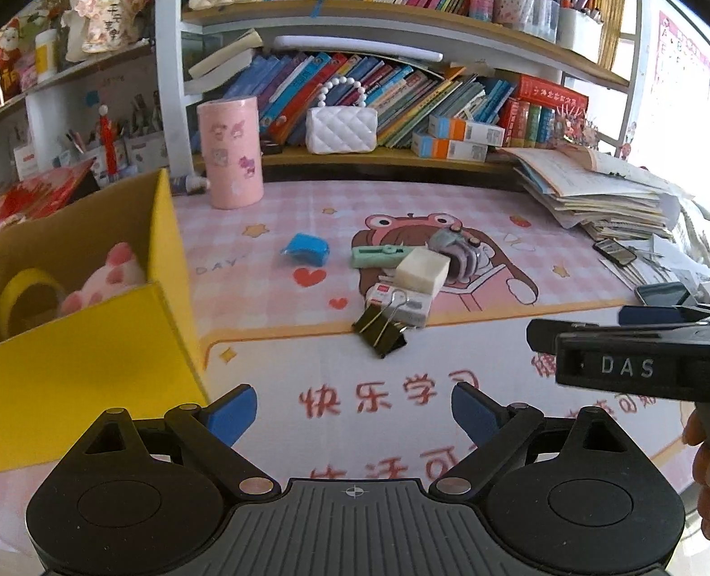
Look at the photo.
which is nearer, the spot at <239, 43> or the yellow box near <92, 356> yellow box near <92, 356>
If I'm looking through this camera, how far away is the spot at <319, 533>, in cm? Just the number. 4.5
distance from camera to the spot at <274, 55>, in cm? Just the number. 51.2
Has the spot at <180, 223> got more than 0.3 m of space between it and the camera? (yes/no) Yes
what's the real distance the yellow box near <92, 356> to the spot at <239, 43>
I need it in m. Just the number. 0.574
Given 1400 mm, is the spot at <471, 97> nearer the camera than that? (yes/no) Yes
